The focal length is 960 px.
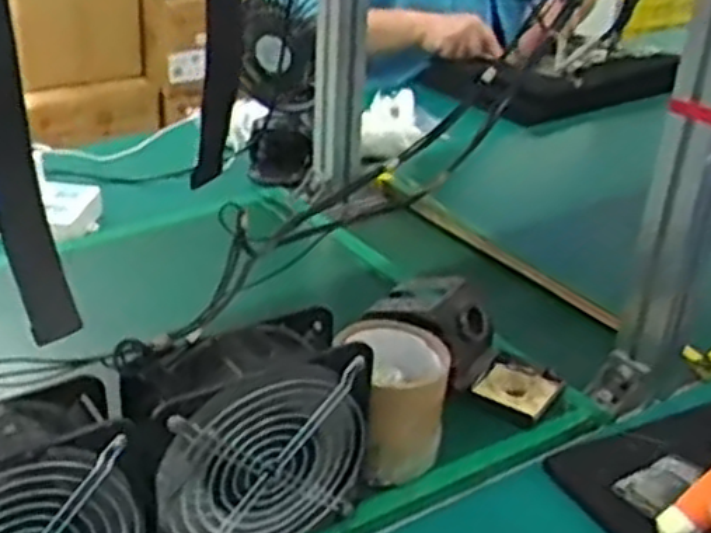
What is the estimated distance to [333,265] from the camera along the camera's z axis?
948 mm

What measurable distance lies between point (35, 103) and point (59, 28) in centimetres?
18.0

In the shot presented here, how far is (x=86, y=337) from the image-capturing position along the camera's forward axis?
102.2 cm

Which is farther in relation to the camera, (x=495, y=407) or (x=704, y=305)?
(x=704, y=305)

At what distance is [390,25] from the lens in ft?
4.51

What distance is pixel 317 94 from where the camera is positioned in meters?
1.10

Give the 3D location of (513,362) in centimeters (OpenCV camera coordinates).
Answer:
(12.9, 7.9, 79.5)

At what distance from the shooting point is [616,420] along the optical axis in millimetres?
764

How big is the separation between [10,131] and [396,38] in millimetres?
1037

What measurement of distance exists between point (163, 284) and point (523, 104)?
20.77 inches

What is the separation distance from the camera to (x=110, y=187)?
1125mm

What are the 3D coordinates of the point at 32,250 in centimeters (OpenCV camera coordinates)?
(-15.1, -0.8, 43.7)

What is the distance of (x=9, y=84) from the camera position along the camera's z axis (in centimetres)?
41.4

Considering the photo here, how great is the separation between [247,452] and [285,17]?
26.08 inches

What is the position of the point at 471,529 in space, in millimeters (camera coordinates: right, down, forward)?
(81, 184, 673)

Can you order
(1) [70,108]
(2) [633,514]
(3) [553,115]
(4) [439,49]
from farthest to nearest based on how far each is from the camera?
(1) [70,108] → (4) [439,49] → (3) [553,115] → (2) [633,514]

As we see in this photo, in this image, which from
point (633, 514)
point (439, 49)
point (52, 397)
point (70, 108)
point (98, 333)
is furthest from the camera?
point (70, 108)

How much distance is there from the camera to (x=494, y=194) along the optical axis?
1.41 meters

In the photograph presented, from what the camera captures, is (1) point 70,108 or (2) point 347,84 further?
(1) point 70,108

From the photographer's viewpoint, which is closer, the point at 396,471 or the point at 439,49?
the point at 396,471

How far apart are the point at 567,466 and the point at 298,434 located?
0.772 ft

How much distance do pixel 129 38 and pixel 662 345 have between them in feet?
4.56

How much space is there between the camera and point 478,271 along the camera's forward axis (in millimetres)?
1004
